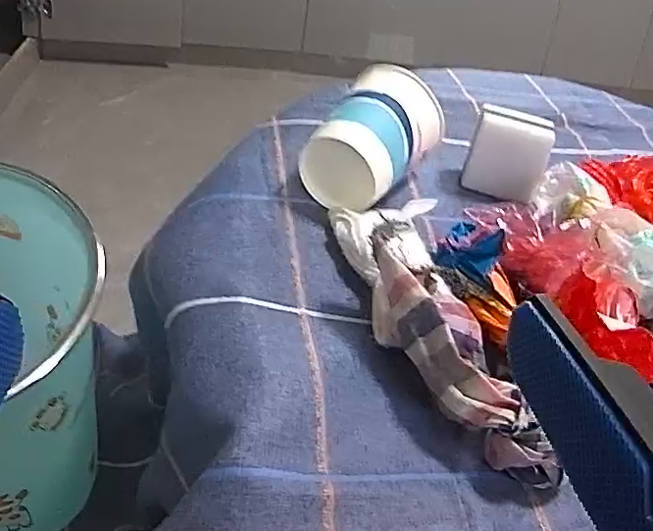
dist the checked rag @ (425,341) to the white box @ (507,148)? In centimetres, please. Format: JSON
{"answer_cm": 19.3}
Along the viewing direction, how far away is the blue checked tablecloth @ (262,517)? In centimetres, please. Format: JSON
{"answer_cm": 21.0}
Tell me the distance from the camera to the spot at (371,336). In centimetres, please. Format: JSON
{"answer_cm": 30.0}
